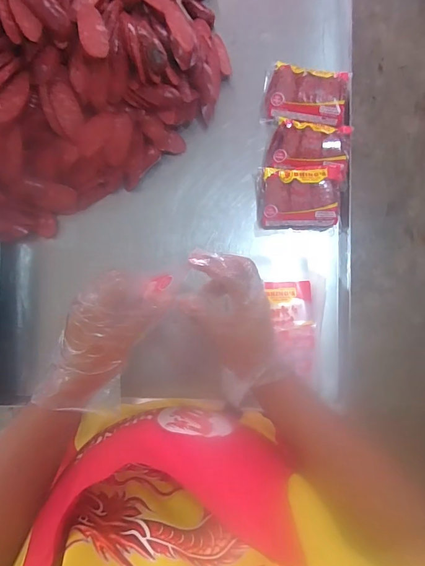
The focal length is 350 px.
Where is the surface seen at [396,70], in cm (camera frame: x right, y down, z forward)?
(76.3, -88.1, 146.2)

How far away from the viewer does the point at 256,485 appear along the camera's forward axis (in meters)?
0.316

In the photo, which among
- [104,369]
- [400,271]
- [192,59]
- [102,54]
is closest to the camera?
[104,369]

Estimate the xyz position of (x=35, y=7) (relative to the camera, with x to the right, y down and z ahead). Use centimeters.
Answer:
(-22.5, -35.1, 45.0)

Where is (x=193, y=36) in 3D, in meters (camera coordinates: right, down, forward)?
(-0.030, -0.389, 0.557)

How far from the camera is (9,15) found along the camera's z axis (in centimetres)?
43.9

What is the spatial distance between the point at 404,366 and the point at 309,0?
1291 mm

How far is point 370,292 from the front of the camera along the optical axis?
1.439 m

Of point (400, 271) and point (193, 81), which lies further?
point (400, 271)

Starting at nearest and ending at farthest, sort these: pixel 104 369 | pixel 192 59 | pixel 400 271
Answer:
pixel 104 369
pixel 192 59
pixel 400 271

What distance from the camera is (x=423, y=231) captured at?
1404 millimetres

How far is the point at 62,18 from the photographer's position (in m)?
0.464

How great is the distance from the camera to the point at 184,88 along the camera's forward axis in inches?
22.73

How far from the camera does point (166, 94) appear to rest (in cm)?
54.6

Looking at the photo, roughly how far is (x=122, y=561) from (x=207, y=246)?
446 mm

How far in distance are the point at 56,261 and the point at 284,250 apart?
0.398 m

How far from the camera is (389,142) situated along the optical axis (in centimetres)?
141.0

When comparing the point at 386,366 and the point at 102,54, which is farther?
the point at 386,366

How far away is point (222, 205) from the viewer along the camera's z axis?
61.7 centimetres

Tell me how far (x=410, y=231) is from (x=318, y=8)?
1008 millimetres

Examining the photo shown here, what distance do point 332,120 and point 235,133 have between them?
6.58 inches

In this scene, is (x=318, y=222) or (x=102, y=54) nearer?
(x=102, y=54)

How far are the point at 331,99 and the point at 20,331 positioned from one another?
0.673 meters
